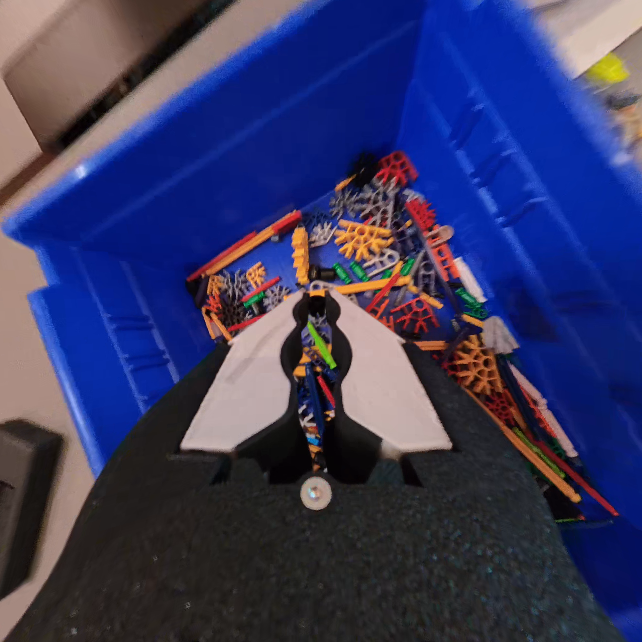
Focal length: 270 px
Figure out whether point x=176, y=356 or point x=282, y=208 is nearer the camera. Point x=176, y=356
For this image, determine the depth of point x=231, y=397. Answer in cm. 7.5 centimeters
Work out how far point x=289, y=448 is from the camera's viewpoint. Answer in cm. 7.5 centimeters
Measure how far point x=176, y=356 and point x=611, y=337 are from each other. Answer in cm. 21.4 centimeters
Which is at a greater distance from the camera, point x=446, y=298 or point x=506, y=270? Point x=446, y=298
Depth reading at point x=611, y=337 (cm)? 10.9 centimeters
